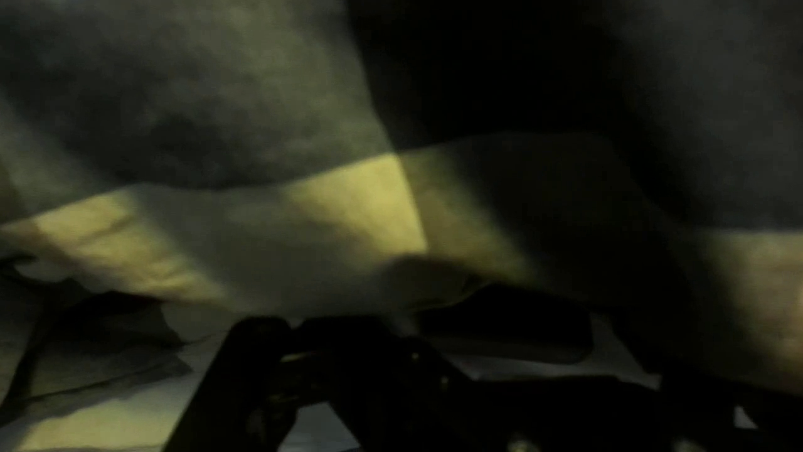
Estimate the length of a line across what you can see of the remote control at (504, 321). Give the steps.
Physical size ≈ 5.3 cm
Edges: (416, 313), (592, 330)
Size in the image = √((592 - 416)² + (330 - 313)²) = 177 px
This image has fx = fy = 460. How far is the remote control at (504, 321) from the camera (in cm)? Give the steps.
Distance from the camera = focal length · physical size / size in the image = 460 · 5.3 / 177 = 13.8 cm
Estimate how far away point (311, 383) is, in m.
0.116
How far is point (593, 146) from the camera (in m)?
0.064
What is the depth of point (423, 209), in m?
0.067
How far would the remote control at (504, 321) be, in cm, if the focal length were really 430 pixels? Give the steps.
Distance from the camera = focal length · physical size / size in the image = 430 · 5.3 / 177 = 12.9 cm
